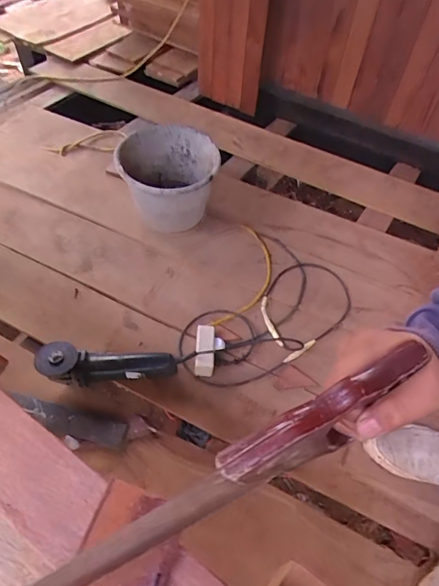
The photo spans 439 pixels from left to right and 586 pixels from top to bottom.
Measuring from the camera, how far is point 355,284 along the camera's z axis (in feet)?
3.574

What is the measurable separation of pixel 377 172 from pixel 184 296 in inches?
30.08

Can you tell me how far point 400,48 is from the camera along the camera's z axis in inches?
44.08

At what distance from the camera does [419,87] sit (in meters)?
1.178

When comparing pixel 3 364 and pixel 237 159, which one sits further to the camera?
pixel 237 159

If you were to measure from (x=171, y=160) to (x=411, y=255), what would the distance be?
72.4 cm

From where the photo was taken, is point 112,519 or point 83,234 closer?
point 112,519

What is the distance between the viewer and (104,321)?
102.7 cm

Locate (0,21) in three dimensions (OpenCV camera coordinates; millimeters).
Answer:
(-1085, -1341, 2051)

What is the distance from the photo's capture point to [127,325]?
3.384ft

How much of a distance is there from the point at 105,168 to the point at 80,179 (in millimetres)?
88

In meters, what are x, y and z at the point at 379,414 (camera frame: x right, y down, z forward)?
(0.108, 0.082, 0.280)

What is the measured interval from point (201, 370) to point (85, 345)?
0.949 feet

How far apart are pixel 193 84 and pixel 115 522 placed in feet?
5.180

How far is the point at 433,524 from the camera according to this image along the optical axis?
78.2 centimetres

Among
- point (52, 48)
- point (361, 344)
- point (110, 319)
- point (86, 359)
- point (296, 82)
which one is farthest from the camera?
point (52, 48)

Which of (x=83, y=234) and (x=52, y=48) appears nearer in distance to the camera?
(x=83, y=234)

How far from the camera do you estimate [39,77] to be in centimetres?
175.8

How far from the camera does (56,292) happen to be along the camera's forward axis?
3.448 ft

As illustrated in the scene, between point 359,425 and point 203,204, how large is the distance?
2.946 feet

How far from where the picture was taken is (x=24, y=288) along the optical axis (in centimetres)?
104.1

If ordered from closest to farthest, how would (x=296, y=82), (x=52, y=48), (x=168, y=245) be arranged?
(x=168, y=245), (x=296, y=82), (x=52, y=48)

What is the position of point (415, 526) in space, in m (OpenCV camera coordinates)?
(0.371, 0.442, 0.785)
